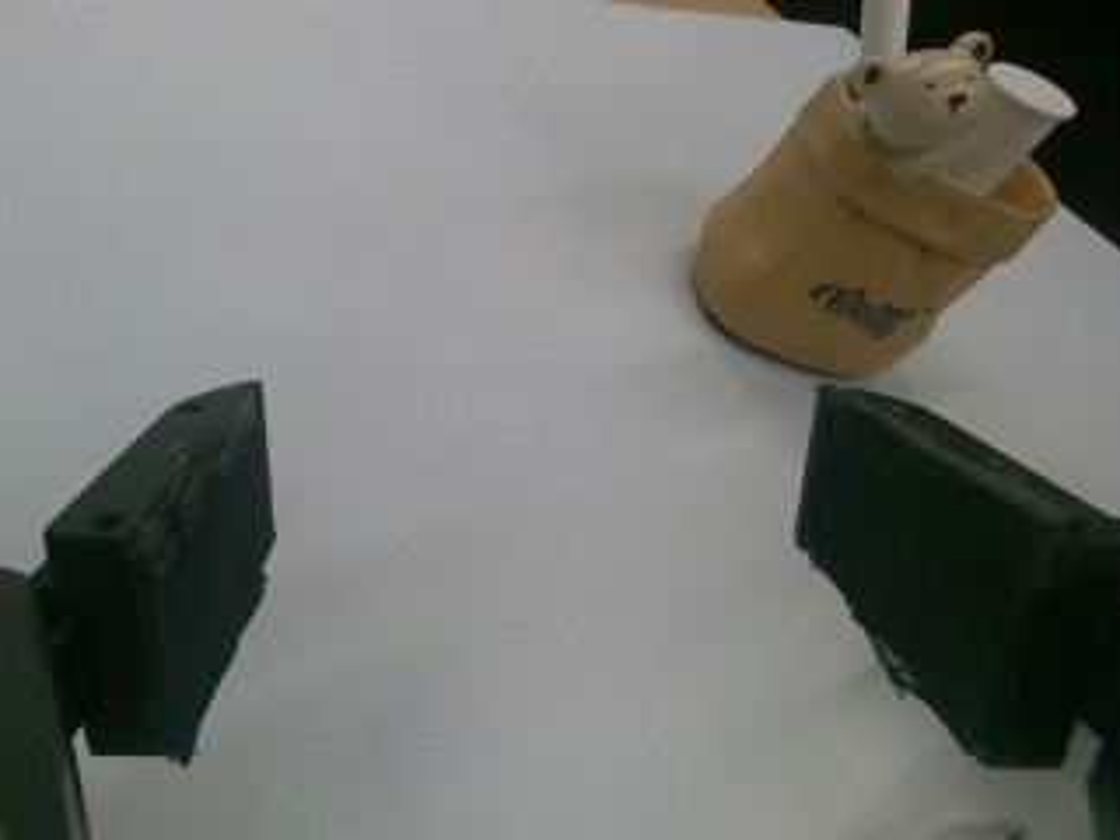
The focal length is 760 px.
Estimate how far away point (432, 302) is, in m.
0.230
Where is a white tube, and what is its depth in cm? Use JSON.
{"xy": [1027, 106], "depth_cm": 21.4}
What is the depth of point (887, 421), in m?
0.084
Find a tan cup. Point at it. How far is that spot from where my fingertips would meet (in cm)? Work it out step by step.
Where the fingertips would meet: at (526, 433), depth ~ 11.2 cm
Tan cup: at (841, 253), depth ~ 23.1 cm
Ahead = object depth - fingertip depth = 23.1 - 11.2 = 11.9 cm
Right of the fingertips ~ 10.7 cm
Down from the fingertips ~ -5.3 cm
Straight-line distance = sqrt(ahead**2 + right**2 + down**2) = sqrt(11.9**2 + 10.7**2 + (-5.3)**2) = 16.9 cm
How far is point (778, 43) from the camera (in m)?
0.495
